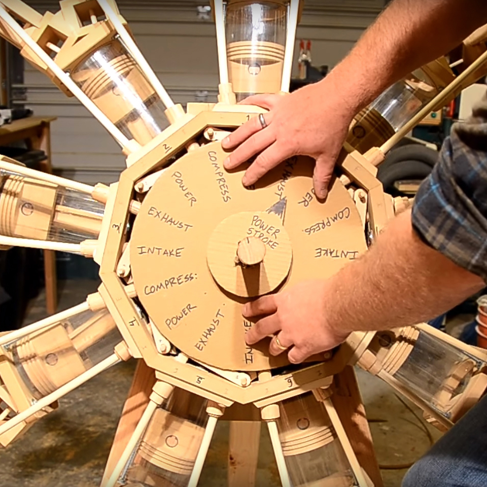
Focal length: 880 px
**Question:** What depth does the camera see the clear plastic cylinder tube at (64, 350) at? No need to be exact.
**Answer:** 135 cm

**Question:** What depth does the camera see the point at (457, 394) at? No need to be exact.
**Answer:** 137 cm

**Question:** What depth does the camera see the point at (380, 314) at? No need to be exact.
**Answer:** 104 cm

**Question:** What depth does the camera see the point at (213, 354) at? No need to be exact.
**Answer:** 126 cm

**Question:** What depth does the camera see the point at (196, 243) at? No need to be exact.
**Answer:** 125 cm

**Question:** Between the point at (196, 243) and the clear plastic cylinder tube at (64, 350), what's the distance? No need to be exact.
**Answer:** 28 cm

